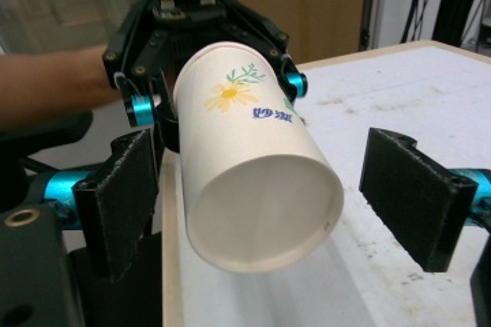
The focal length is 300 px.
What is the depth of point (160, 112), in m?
0.14
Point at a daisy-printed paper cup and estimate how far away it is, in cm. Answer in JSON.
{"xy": [265, 195], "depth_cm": 8.3}
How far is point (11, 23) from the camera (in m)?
1.84
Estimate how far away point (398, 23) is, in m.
1.75
